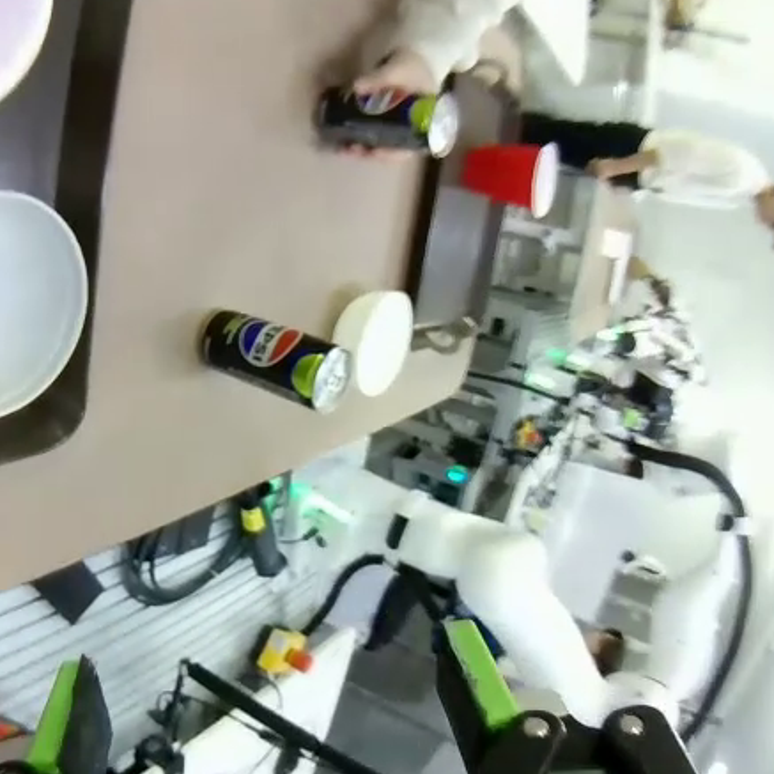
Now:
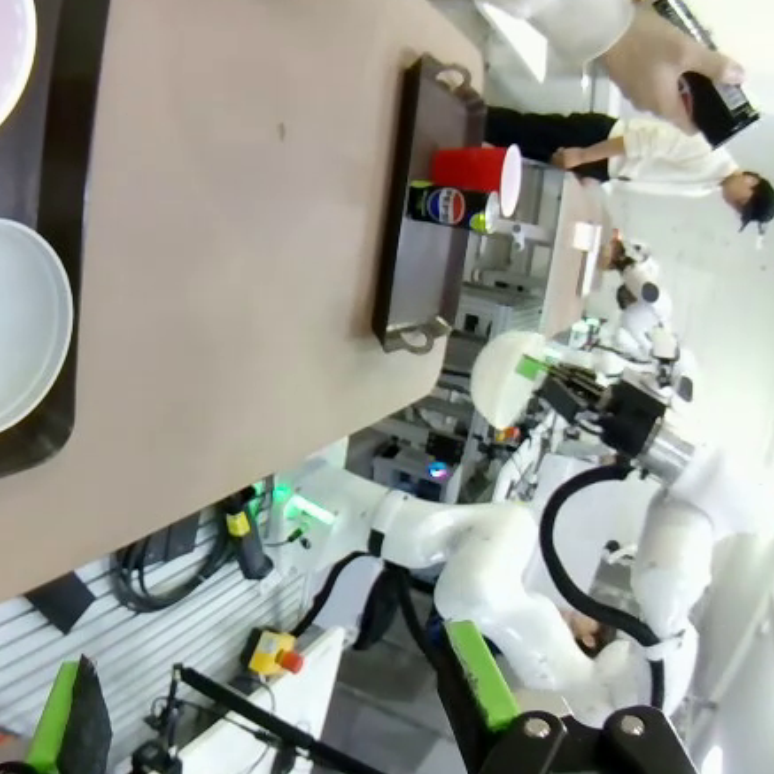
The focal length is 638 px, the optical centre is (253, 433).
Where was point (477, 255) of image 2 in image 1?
[506, 259]
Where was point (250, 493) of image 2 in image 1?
[267, 488]
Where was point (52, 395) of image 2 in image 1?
[63, 379]
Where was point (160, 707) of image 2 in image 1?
[165, 701]
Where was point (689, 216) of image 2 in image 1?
[719, 230]
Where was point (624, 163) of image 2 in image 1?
[656, 176]
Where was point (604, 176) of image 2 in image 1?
[636, 185]
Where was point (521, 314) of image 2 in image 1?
[548, 319]
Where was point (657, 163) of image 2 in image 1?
[690, 178]
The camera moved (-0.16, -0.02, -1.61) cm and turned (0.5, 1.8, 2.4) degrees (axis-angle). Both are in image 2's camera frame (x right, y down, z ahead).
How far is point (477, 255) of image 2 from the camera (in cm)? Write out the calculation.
In image 1: (506, 259)
Lens distortion: too large to triangulate
Estimated depth ~ 315.8 cm
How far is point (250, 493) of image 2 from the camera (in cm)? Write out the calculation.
In image 1: (267, 488)
Lens distortion: small
With the camera's turn undone = (267, 488) rotated by (-0.5, -1.8, -2.4) degrees = (249, 493)
Shift in x = 249 - 250 = -1 px, too small to triangulate
Estimated depth ~ 86.5 cm
